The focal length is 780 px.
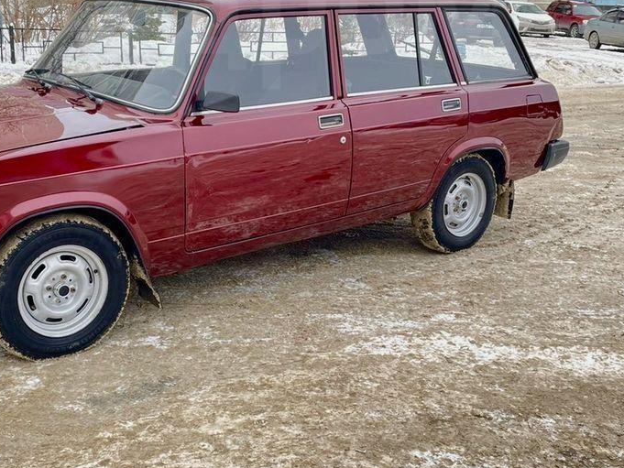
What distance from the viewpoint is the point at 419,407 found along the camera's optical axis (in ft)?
12.3

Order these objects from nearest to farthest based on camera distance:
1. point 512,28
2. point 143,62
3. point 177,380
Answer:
point 177,380 → point 143,62 → point 512,28

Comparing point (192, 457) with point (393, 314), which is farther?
point (393, 314)

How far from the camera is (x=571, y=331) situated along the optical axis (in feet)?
15.3

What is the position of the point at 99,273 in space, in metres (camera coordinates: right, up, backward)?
(-1.12, -0.21, -4.06)

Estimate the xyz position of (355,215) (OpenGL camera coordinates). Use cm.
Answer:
(28, 12, -518)

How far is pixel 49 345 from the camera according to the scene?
395 centimetres

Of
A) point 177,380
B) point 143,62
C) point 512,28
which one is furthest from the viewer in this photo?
point 512,28

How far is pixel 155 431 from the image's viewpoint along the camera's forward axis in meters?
3.40

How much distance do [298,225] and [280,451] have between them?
1814mm

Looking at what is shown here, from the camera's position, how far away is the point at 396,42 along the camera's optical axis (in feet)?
17.4

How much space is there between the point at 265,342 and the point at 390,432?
41.1 inches

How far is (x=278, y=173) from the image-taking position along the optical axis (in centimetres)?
458

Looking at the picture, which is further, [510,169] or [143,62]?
[510,169]

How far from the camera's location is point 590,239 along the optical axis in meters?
6.43

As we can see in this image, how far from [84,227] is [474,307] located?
2.44 meters

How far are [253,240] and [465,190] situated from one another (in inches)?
77.7

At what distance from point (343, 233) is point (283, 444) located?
3.16 meters

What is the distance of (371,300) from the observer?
4.97 metres

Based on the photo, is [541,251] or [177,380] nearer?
[177,380]

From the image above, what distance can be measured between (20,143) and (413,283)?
8.99ft

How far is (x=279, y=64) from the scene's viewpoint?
4.70m

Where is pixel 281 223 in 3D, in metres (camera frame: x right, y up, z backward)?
(-0.19, 0.06, -4.75)
